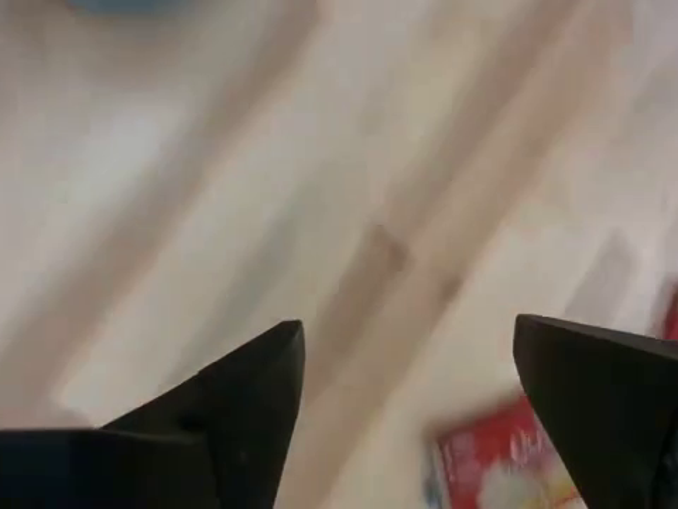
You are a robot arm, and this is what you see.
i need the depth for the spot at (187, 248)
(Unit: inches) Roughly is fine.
approx. 10 inches

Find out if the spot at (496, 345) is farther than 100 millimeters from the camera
yes

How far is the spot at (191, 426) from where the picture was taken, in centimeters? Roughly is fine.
approx. 6 centimeters

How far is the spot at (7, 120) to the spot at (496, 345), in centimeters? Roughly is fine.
approx. 32 centimeters

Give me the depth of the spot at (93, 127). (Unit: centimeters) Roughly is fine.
approx. 25 centimeters

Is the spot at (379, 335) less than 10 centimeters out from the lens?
no

